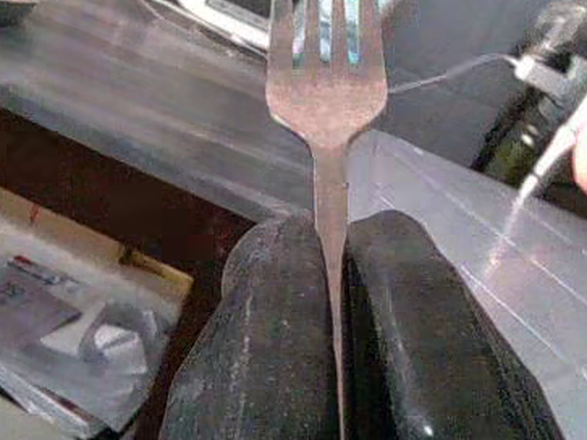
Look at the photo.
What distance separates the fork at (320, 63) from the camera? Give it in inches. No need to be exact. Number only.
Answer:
5
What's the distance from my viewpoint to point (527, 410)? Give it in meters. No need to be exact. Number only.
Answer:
0.06
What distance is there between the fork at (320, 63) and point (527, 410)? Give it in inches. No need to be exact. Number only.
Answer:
3
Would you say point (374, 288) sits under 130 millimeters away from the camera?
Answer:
Yes
